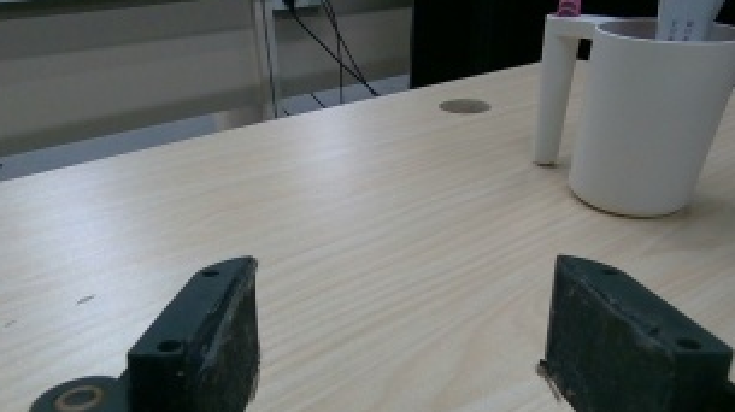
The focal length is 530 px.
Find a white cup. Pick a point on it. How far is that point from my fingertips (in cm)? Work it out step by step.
Where the fingertips would meet: at (408, 290), depth ≈ 11.4 cm
White cup: at (659, 80), depth ≈ 25.7 cm
Forward = object depth − fingertip depth = 25.7 − 11.4 = 14.3 cm
Right of the fingertips ≈ 13.7 cm
Down from the fingertips ≈ -9.4 cm
Total distance = √(forward² + right² + down²) = √(14.3² + 13.7² + (-9.4)²) = 21.9 cm
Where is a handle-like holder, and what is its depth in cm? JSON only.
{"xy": [567, 30], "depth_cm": 31.4}
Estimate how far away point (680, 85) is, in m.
0.256
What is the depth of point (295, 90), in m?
1.648
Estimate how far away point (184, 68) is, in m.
1.447
